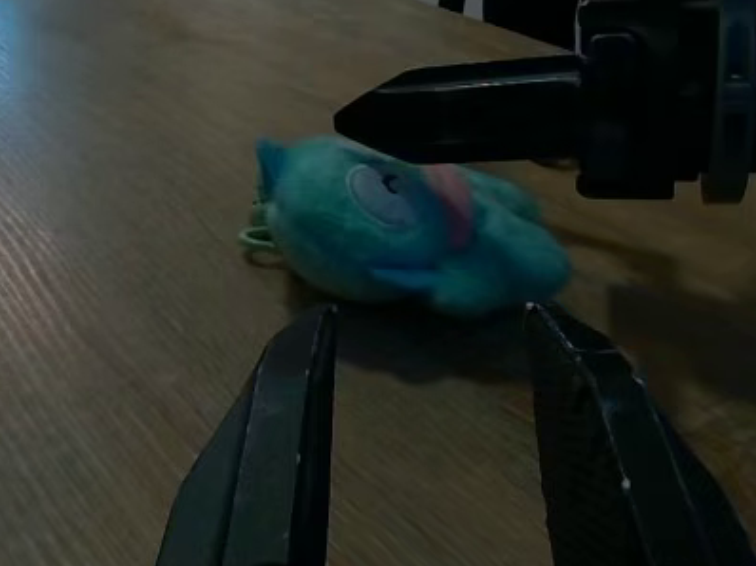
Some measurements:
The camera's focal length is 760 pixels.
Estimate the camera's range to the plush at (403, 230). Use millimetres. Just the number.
229
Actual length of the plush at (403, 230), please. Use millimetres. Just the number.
104
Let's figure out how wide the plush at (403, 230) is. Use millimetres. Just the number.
45
